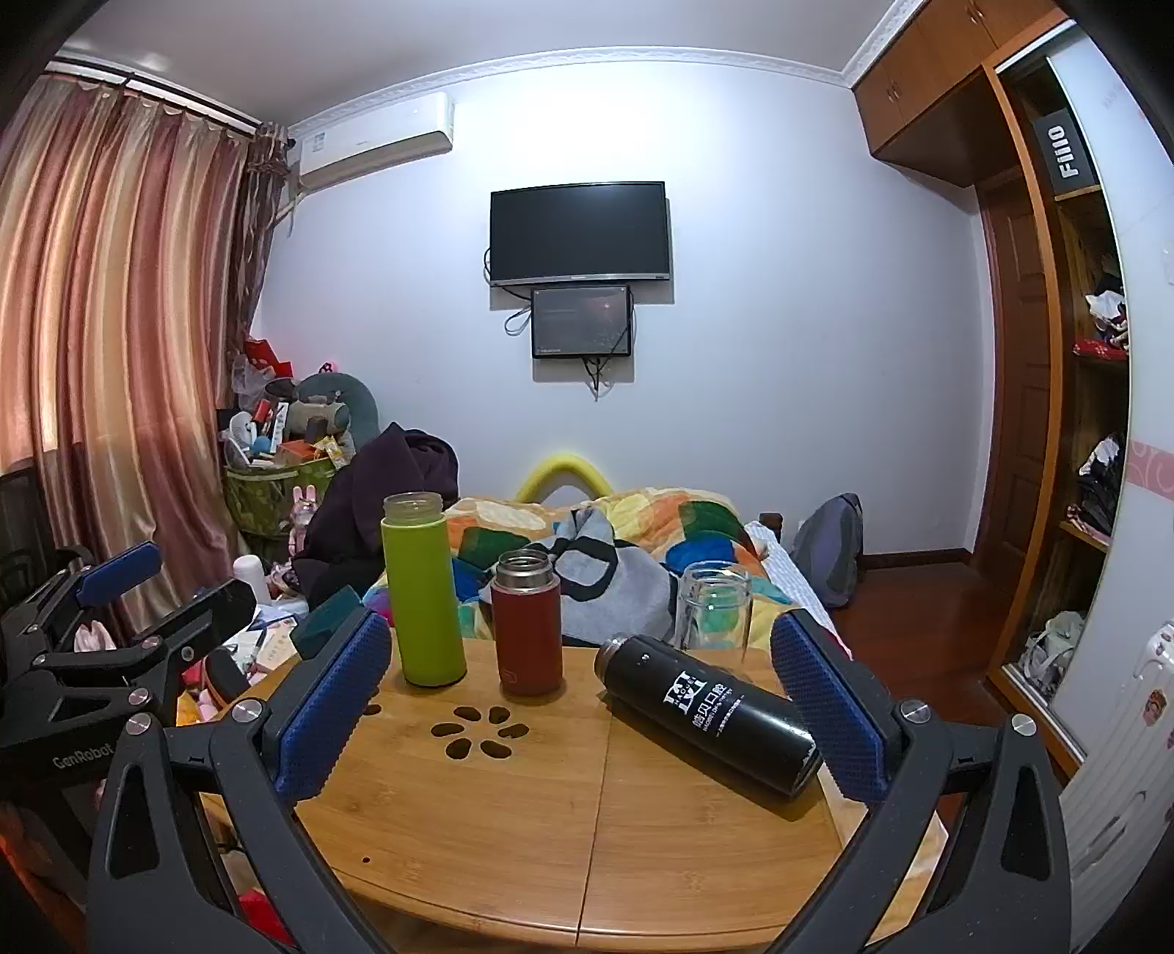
Which of the image's two halves, left or right, should you print if you want the dark teal cup at (327, 613) in the print?
[1] left
[2] right
=> 1
If the robot grabbed the red cup at (527, 624) when it meant to grab the dark teal cup at (327, 613), did it err to the right or left?
[1] left
[2] right
=> 2
Suppose a gust pushed the black cup at (709, 716) rightward in the camera's view. Would that bring it nearer to the tall green cup at (424, 591) side to side?
[1] no
[2] yes
=> 1
